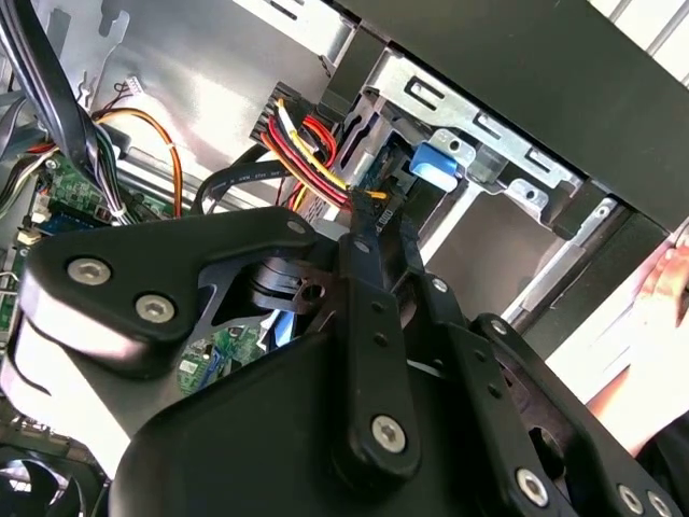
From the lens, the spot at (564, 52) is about 118 millimetres away.
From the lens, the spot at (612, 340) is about 413 millimetres away.
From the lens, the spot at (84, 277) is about 69 millimetres away.
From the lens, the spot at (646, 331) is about 395 millimetres away.
